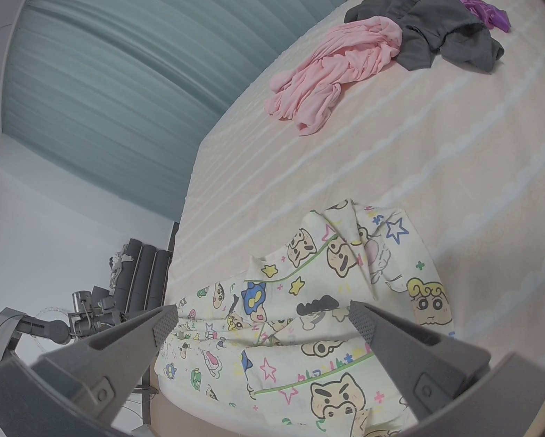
is the camera less than 100 centimetres away from the spot at (225, 154)
Answer yes or no.
Answer:
yes
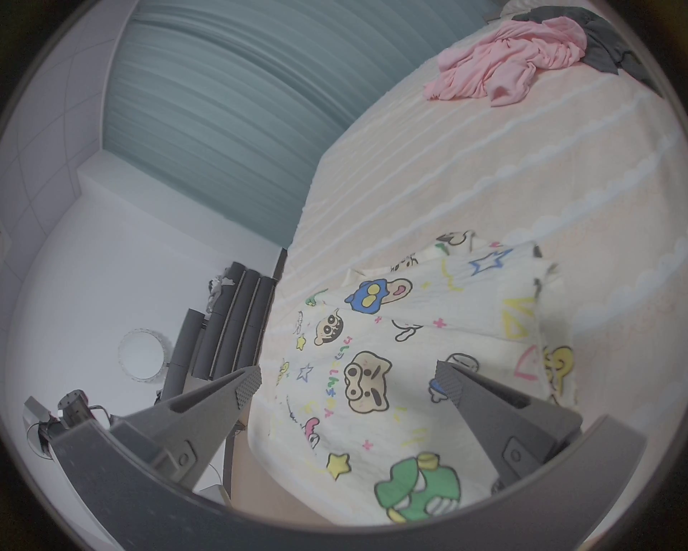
is the camera less than 300 centimetres away from the spot at (244, 205)
Answer yes or no.
Answer:
yes
